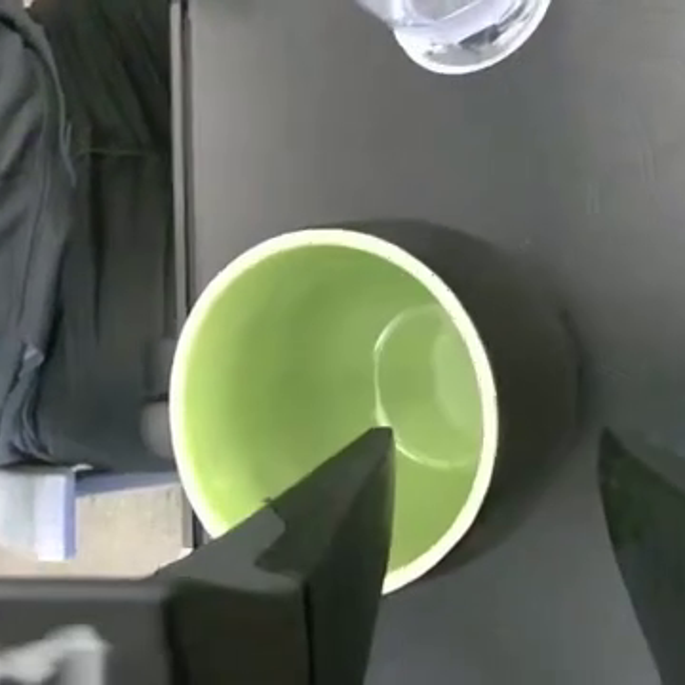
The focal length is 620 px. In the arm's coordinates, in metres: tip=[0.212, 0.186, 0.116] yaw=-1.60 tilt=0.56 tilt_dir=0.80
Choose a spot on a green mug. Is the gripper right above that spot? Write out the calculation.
Green mug: pixel (326, 311)
Spot straight below the gripper: (603, 400)
Error right in the image ~ -0.065 m
Error up in the image ~ 0.029 m
Image right, in the arm's axes = (cos(yaw), sin(yaw)) = (cos(-1.60), sin(-1.60)) = (-0.029, -1.000)
Image up, in the arm's axes = (-sin(yaw), cos(yaw)) = (1.000, -0.029)
Move = error right * image right + error up * image up = -0.065 * (-0.029, -1.000) + 0.029 * (1.000, -0.029) = (0.031, 0.064) m
Goal = tip + move = (0.212, 0.186) + (0.031, 0.064) = (0.243, 0.250) m
Length of the move = sqrt(0.031**2 + 0.064**2) = 0.071 m
Lined up (within 0.02 m)? 0.071 >= 0.02, so no
